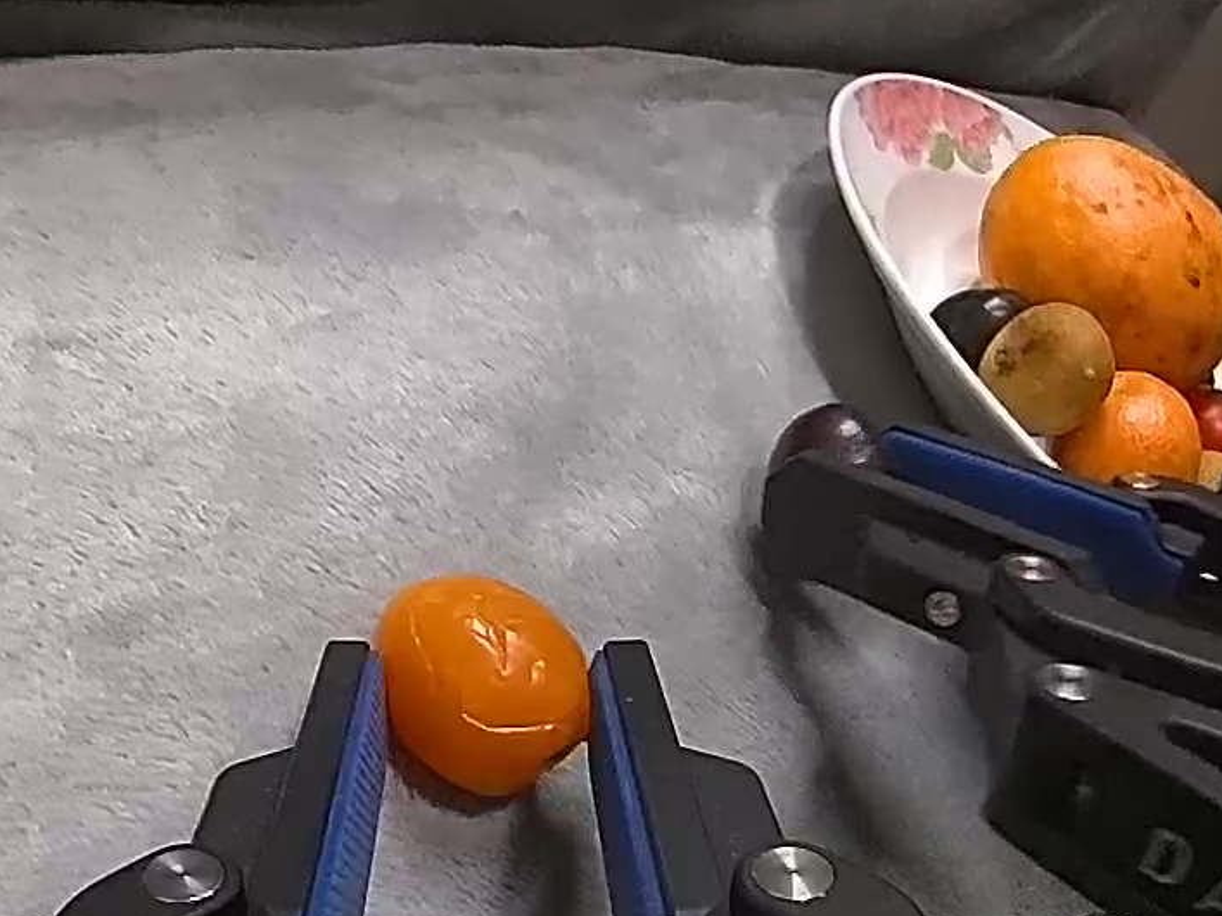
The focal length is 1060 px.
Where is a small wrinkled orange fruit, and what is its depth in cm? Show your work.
Location: (484, 681)
Endpoints: (466, 576), (506, 799)
Size in the image = √((506 − 466)² + (799 − 576)²) = 227 px
Actual size ≈ 2.8 cm
Distance from the camera = focal length × actual size ÷ size in the image = 1060 × 2.8 ÷ 227 = 13.1 cm
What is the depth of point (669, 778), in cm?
9.4
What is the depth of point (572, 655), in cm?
12.8
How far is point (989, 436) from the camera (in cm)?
18.6
